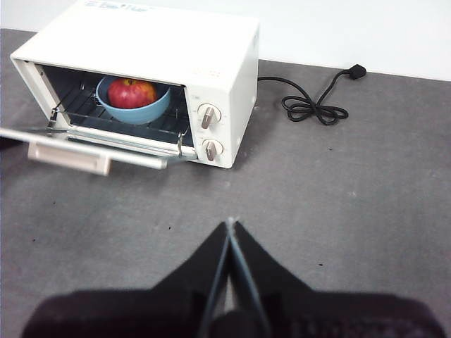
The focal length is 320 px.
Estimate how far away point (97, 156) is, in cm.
46.2
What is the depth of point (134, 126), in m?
0.57
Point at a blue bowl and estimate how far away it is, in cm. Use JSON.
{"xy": [144, 114], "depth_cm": 51.8}
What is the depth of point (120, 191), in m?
0.57
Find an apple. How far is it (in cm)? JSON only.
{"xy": [127, 93], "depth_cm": 50.7}
